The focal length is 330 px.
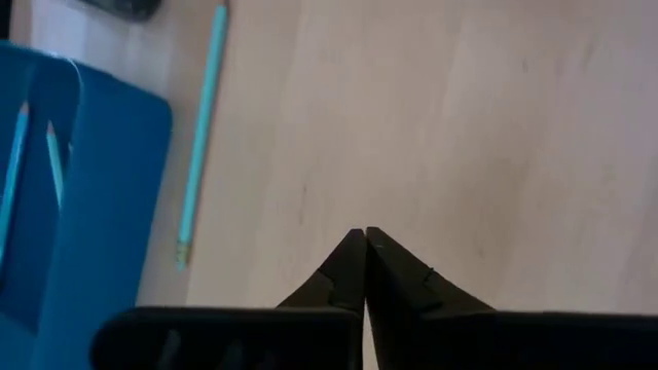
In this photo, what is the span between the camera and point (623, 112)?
0.484ft

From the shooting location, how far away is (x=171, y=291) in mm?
238

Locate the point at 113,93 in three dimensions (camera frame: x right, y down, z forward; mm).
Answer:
(-125, -55, 188)

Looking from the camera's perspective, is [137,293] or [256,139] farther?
[137,293]

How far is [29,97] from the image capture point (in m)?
0.286

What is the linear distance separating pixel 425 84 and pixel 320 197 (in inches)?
3.37

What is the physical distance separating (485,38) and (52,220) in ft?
1.149

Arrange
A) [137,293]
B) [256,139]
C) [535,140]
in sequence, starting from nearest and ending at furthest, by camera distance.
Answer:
[535,140] < [256,139] < [137,293]

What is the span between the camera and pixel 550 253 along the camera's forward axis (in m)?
0.158

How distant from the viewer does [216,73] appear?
22.2 centimetres

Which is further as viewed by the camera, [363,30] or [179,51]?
[179,51]

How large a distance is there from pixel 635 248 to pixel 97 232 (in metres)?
0.286

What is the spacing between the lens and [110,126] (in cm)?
18.9

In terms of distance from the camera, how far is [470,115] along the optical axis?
169mm

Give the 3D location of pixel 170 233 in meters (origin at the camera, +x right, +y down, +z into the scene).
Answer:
(-0.116, 0.033, 0.238)

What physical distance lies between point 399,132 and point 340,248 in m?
0.110

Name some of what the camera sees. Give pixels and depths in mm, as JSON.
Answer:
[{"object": "blue tray", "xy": [93, 206], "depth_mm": 194}, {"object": "loose pencil", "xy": [200, 130], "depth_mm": 227}]

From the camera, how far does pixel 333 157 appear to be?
19.5 cm
